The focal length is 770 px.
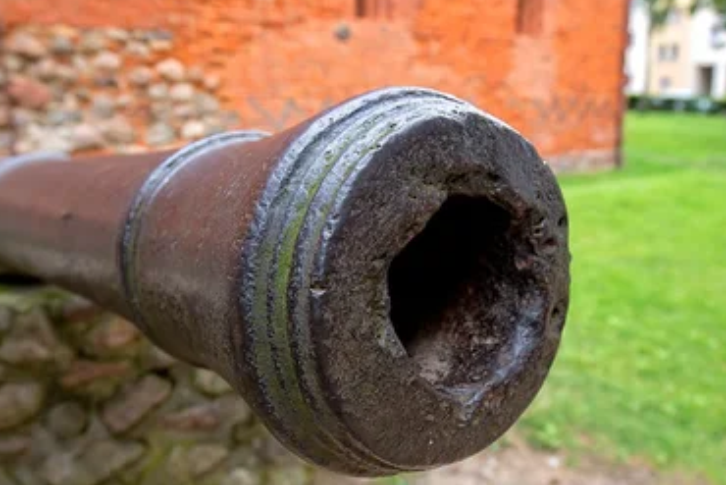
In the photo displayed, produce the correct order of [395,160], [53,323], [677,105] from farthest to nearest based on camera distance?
[677,105] → [53,323] → [395,160]

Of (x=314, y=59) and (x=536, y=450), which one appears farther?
(x=314, y=59)

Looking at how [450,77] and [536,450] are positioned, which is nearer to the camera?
[536,450]

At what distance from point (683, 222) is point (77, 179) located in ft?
27.8

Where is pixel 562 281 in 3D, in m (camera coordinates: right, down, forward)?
(0.28, 0.06, 1.07)

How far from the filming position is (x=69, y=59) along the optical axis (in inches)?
266

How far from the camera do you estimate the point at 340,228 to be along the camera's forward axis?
0.86 m

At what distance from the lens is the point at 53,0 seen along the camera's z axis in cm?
661

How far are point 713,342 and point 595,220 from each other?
3421 millimetres

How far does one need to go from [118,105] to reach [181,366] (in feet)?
15.9

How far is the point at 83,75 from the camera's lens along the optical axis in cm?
686

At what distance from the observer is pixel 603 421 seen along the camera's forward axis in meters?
4.22

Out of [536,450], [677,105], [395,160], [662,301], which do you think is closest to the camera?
[395,160]

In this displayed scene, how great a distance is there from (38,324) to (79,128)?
4684 millimetres

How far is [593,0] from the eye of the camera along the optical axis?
39.9ft

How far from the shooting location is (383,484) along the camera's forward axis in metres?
3.54

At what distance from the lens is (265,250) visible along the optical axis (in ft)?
2.98

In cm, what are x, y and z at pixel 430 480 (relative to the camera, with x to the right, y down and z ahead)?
(33, 115, 365)

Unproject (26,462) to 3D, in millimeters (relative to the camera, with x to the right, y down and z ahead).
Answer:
(-1109, 729, 2592)

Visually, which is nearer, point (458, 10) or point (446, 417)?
point (446, 417)

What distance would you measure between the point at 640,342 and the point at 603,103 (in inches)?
328

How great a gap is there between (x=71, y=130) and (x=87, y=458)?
4.71 metres

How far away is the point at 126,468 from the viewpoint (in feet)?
9.08
